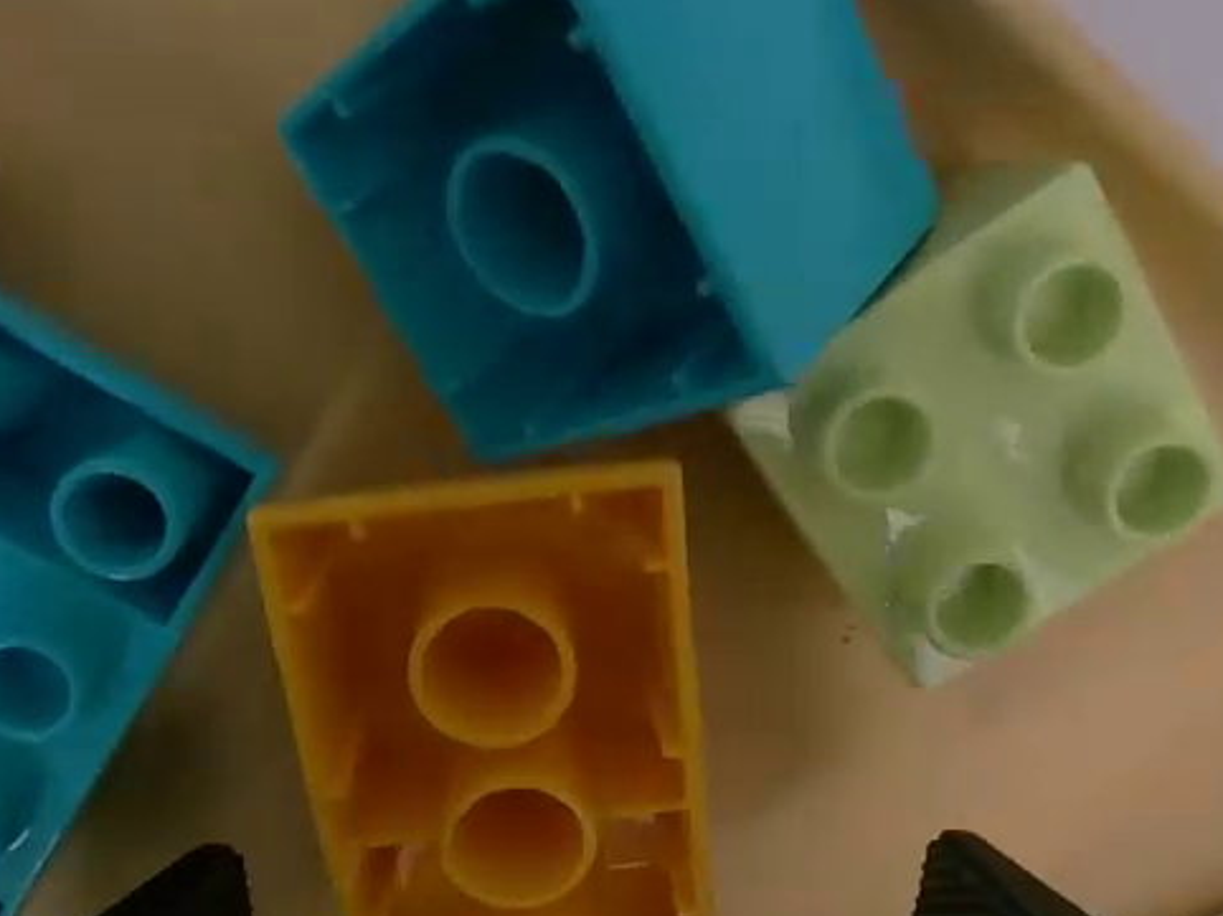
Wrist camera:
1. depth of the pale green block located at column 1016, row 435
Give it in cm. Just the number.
7.5
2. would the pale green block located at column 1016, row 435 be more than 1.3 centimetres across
yes
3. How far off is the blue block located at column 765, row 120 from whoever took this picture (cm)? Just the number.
6.4
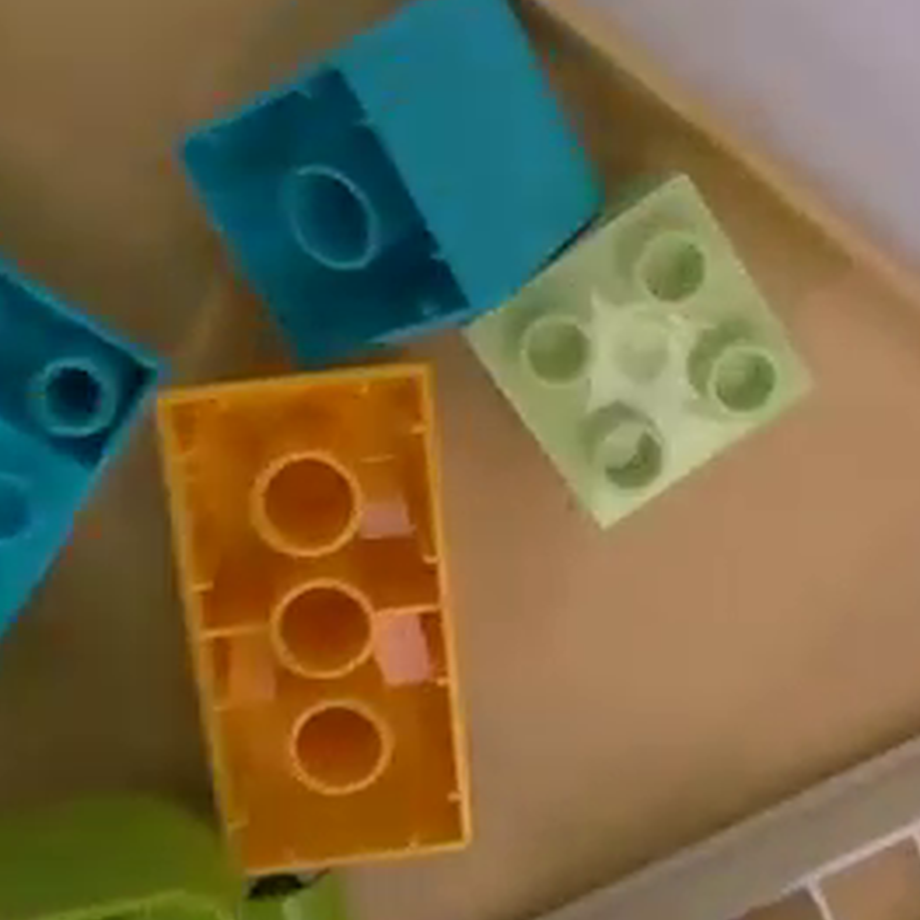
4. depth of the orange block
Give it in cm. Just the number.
17.4
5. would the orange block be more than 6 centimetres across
no
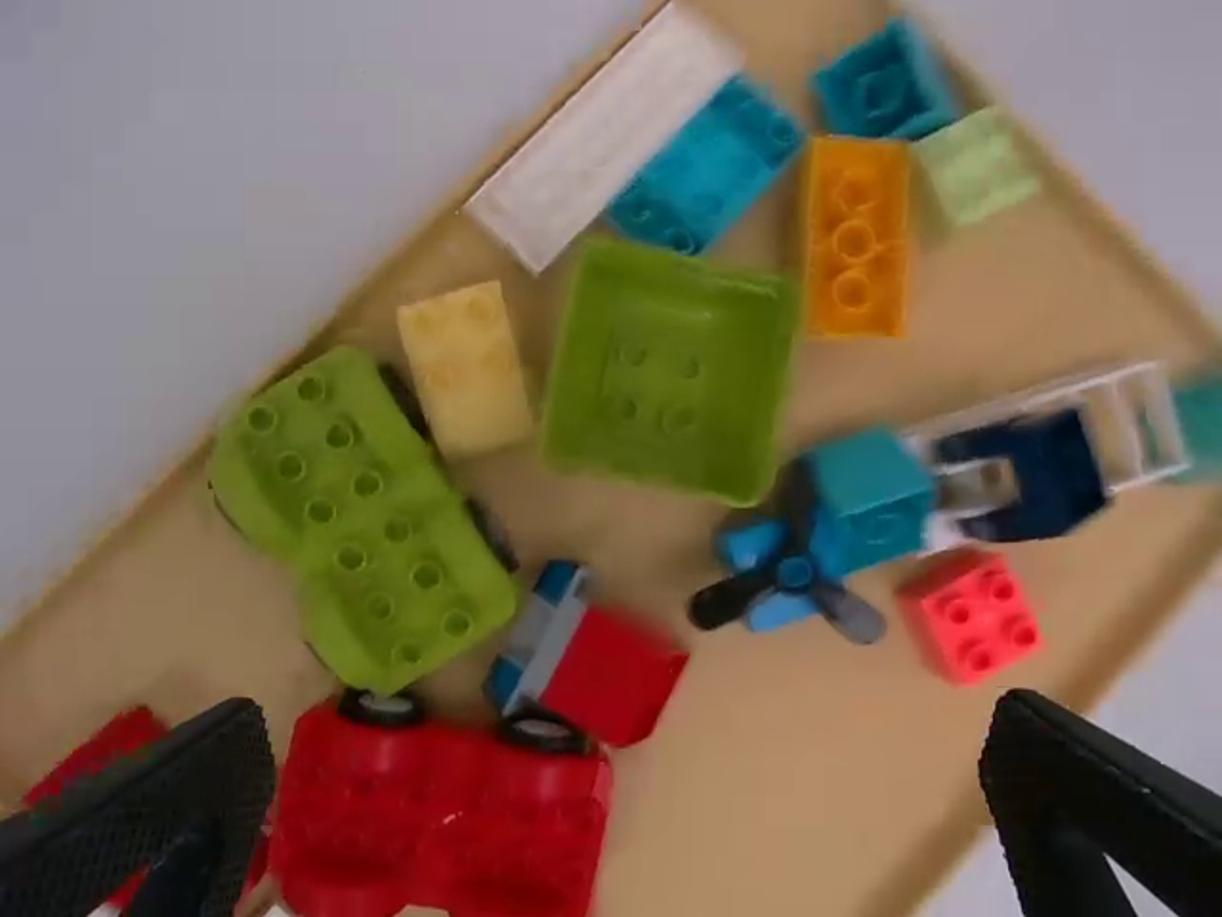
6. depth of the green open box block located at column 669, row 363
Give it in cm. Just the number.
22.6
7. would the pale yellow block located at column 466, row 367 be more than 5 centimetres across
no
